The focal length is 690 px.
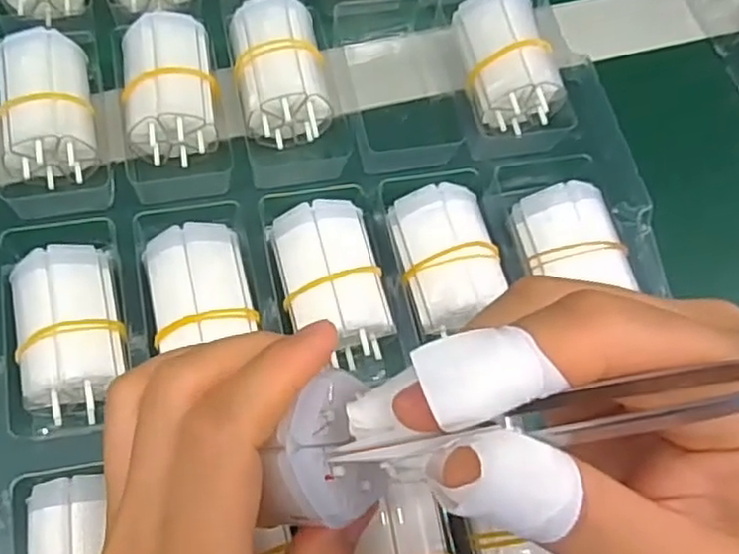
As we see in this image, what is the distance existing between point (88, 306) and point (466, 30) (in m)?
0.215

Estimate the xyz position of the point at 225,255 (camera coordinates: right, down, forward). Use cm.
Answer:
(-5.8, -0.8, 27.0)

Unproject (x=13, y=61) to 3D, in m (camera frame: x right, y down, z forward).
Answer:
(-0.152, -0.091, 0.279)

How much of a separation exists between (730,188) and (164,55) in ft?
0.960

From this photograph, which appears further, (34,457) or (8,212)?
(8,212)

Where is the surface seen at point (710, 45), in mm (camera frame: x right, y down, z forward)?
(177, -122, 396)

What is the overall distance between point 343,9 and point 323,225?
124mm

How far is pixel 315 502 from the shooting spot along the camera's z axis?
0.541 feet

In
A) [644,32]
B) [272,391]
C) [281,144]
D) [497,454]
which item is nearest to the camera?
[497,454]

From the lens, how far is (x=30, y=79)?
0.279m

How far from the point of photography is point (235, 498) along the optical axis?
0.490 feet

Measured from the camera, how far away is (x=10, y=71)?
279 millimetres

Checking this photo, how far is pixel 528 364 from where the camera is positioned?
0.141 meters

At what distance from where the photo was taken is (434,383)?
14.2 cm

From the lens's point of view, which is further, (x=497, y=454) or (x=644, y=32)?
(x=644, y=32)

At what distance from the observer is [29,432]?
0.792ft

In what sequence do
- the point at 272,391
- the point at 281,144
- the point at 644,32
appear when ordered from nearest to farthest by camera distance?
the point at 272,391
the point at 281,144
the point at 644,32

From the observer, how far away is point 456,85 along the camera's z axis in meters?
0.354

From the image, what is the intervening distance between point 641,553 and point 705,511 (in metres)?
0.021

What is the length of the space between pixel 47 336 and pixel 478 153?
0.700 feet

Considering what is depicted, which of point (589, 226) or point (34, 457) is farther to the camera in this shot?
point (589, 226)

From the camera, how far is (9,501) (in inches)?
8.93

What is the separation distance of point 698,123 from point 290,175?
0.226 m
